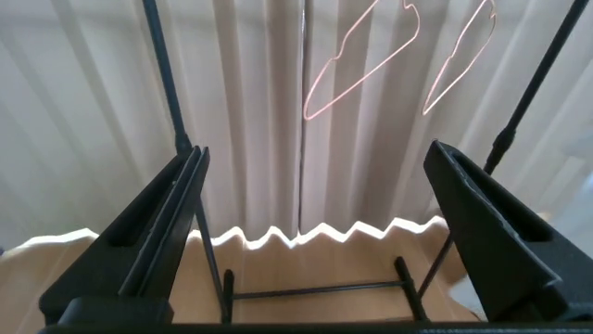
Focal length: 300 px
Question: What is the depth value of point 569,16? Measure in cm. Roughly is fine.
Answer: 53 centimetres.

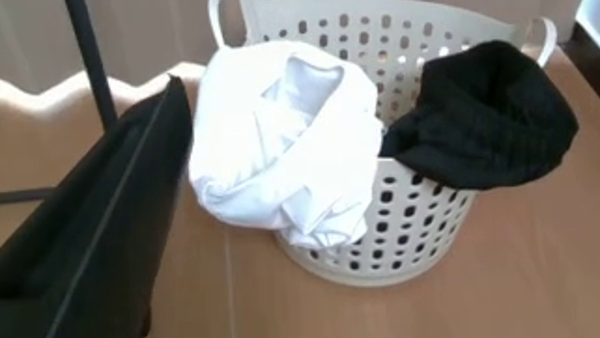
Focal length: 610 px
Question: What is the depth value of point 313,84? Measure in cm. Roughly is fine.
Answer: 76 centimetres.

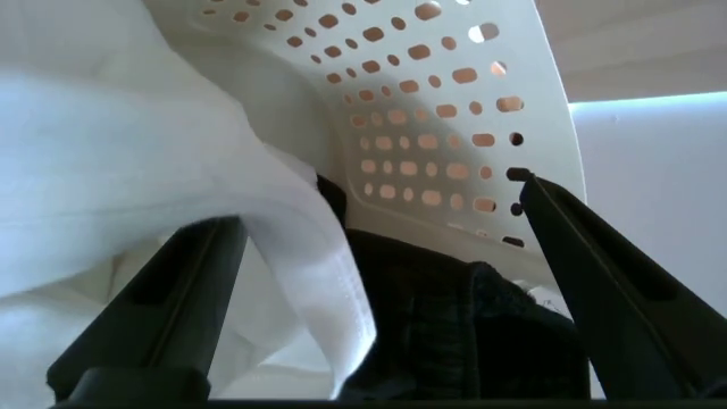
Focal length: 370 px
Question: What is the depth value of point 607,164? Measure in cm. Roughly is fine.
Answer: 72 centimetres.

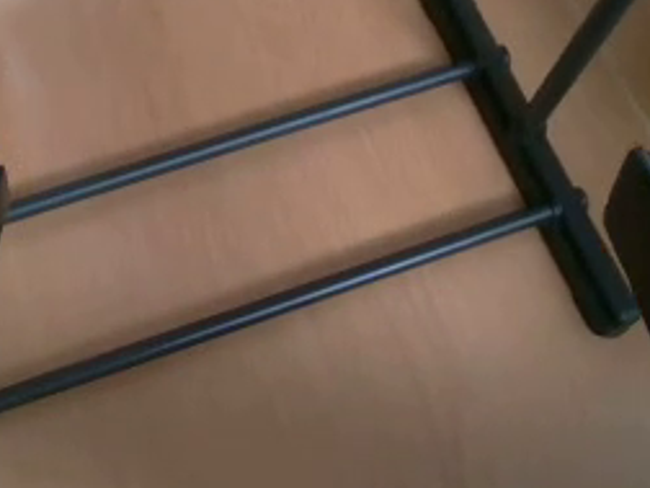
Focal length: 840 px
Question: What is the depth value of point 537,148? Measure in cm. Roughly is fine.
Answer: 80 centimetres.

